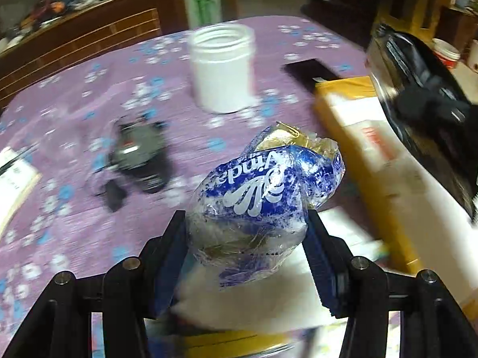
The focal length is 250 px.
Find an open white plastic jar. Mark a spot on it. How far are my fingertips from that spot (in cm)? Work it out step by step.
Where the fingertips would meet: pixel (243, 215), depth ≈ 13.1 cm
Open white plastic jar: pixel (223, 69), depth ≈ 29.0 cm
Forward = object depth - fingertip depth = 29.0 - 13.1 = 15.9 cm
Right of the fingertips ≈ -2.5 cm
Down from the fingertips ≈ -13.4 cm
Distance = sqrt(forward^2 + right^2 + down^2) = sqrt(15.9^2 + (-2.5)^2 + (-13.4)^2) = 20.9 cm
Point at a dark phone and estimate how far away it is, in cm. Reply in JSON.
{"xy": [309, 71], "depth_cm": 40.0}
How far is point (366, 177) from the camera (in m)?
0.217
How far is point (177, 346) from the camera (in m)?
0.141
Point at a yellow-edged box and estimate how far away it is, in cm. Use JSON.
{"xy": [386, 169], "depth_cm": 21.8}
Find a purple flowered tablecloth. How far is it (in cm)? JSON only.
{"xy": [69, 113], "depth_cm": 36.8}
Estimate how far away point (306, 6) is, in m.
2.873
